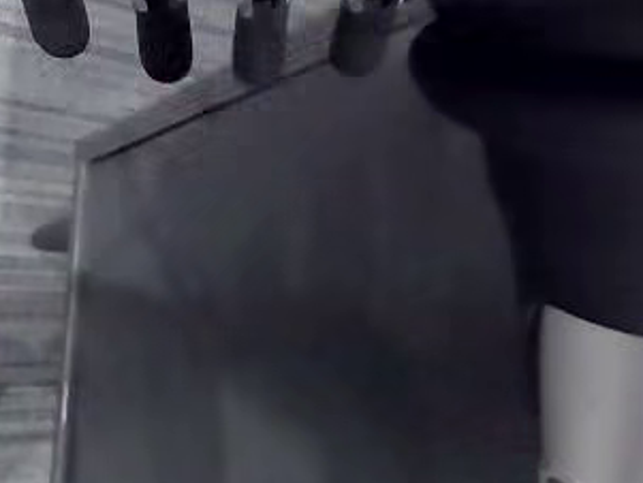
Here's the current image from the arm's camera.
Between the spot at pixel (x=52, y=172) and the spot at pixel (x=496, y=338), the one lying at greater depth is the spot at pixel (x=52, y=172).
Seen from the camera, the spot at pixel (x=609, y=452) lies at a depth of seven centimetres.
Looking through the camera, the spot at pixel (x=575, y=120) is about five centimetres away.
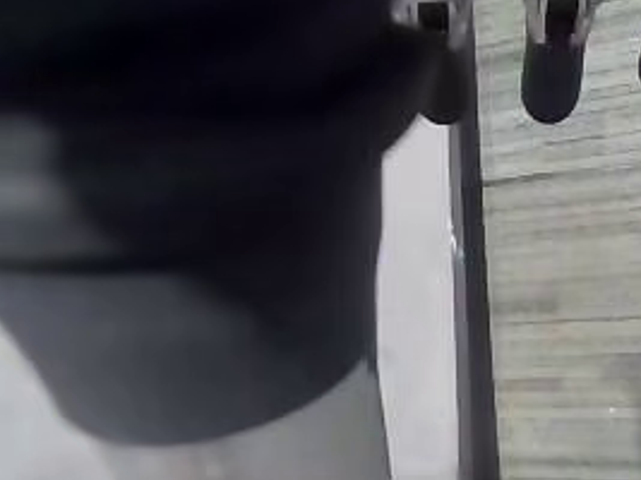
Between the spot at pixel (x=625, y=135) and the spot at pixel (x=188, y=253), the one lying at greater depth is the spot at pixel (x=625, y=135).
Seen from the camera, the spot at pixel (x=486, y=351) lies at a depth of sixty-six centimetres.
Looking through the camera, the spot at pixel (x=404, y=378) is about fifty-five centimetres away.
